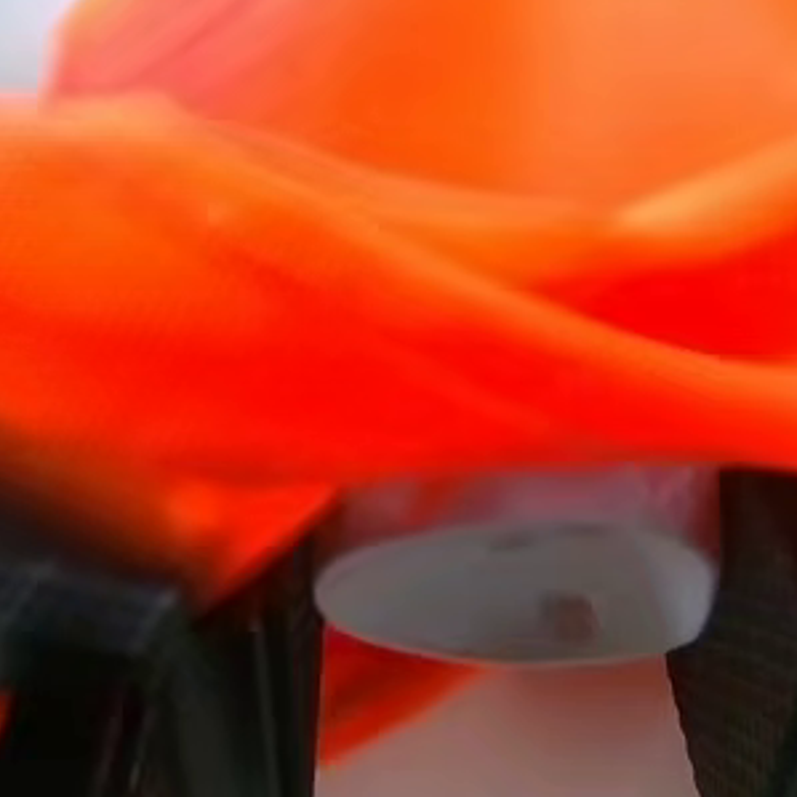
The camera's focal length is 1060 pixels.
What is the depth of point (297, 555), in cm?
6.6
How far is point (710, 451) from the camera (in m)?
0.064
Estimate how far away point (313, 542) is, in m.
0.067
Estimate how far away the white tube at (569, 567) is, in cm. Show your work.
Real span ≈ 2.6 cm
Edge pixels: (317, 578), (714, 562)
Span in the image = √((714 - 317)² + (578 - 562)²) = 397 px
Distance from the camera = focal length × real span / span in the image = 1060 × 2.6 / 397 = 6.9 cm
